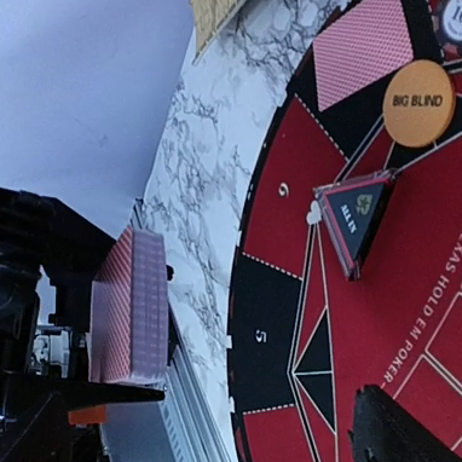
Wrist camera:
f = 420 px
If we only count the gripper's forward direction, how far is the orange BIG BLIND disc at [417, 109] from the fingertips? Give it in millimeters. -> 139
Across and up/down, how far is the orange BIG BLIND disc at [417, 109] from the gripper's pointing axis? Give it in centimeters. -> right: 11.1, up: 4.5
